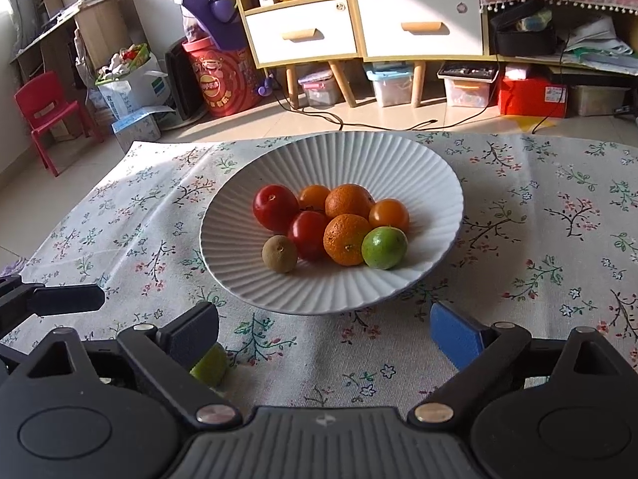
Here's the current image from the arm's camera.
To crop away whatever lies beyond the green lime near (x=383, y=247), on the side opposite the brown kiwi near (x=279, y=253), which edge of the image would you trim, right or left?
A: right
B: left
-> A
If you edit the photo so the brown kiwi near (x=279, y=253) and the green lime near (x=383, y=247) trade places, would the brown kiwi near (x=279, y=253) then be on the right or left of the green lime near (x=383, y=247)?
A: right
B: left
-> A
